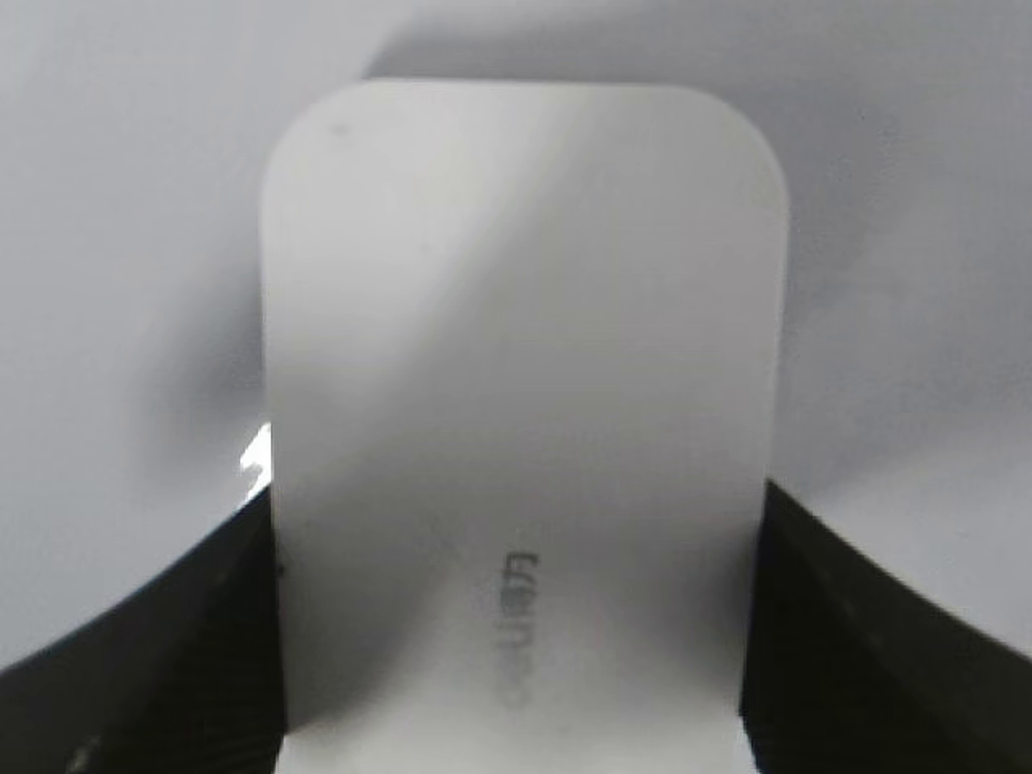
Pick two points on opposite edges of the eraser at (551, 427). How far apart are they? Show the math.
Actual size ≈ 6.1 cm
Edge pixels: (273, 427), (771, 427)
Apparent size = 771 - 273 = 498 px
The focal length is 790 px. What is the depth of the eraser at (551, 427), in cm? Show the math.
Distance from the camera = focal length * actual size / apparent size = 790 * 6.1 / 498 = 9.7 cm
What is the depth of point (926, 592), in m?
0.15
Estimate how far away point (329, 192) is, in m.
0.09
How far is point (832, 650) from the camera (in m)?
0.08
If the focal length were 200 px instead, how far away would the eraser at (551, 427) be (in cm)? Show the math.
Distance from the camera = focal length * actual size / apparent size = 200 * 6.1 / 498 = 2.4 cm
